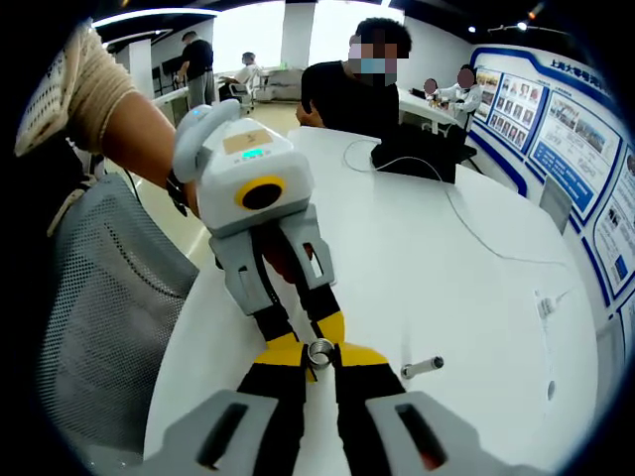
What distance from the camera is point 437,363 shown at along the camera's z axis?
13.0 centimetres

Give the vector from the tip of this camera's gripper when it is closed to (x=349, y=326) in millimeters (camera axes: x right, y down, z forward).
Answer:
(26, 25, 82)

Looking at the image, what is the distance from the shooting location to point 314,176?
384 millimetres

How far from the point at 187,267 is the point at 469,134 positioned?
421.8cm

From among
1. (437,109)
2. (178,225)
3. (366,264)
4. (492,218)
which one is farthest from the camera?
(437,109)

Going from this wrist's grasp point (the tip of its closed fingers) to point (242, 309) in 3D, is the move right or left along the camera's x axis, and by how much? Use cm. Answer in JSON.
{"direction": "left", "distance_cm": 5.8}

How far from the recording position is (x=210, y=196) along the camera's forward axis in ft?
0.31

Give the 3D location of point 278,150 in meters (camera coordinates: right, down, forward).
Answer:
(-0.022, -0.048, 0.097)

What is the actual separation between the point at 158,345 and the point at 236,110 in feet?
0.91

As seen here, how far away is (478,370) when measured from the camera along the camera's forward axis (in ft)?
0.55

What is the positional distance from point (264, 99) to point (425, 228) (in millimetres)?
4734

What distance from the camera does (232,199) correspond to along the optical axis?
0.334ft

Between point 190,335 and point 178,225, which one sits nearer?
point 190,335

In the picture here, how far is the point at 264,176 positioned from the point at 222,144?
0.103 feet

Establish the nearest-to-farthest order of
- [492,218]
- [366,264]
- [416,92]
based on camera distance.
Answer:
[366,264] → [492,218] → [416,92]

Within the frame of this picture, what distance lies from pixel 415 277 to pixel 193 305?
275mm

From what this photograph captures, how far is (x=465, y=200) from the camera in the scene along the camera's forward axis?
0.40 meters

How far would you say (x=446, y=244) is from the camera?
30.1cm

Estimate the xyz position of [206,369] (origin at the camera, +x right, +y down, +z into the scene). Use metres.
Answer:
(-0.113, 0.123, 0.157)

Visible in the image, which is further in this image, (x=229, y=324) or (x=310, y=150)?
(x=310, y=150)

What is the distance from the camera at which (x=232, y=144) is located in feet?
0.31

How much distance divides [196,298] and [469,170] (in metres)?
0.80

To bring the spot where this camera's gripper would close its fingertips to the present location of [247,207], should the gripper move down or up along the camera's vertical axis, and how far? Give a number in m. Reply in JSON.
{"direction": "up", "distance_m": 0.083}

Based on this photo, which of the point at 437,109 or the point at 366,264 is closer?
the point at 366,264

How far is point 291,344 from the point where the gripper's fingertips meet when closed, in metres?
0.03

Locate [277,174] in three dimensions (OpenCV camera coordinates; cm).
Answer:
(-2.2, -3.6, 10.0)

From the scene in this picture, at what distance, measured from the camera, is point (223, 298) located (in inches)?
8.29
